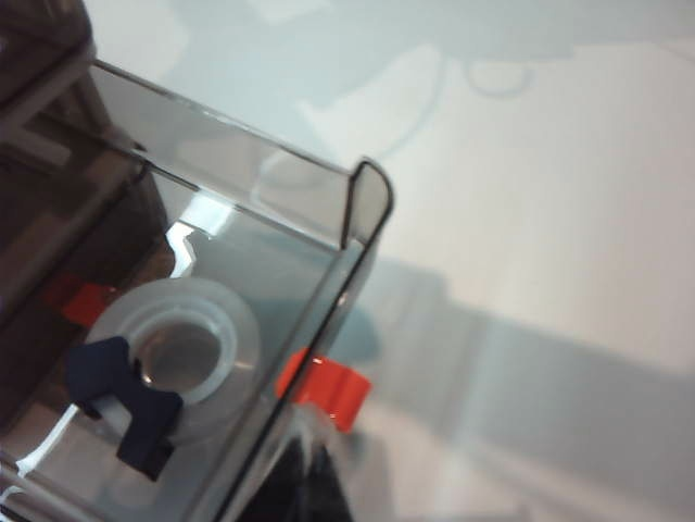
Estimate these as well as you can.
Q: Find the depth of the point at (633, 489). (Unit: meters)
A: 0.202 m
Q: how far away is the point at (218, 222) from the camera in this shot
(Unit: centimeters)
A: 25.1 cm
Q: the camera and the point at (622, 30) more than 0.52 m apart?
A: no
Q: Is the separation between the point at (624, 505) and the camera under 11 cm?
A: no
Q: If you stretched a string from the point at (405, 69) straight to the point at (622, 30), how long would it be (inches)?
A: 7.2 in
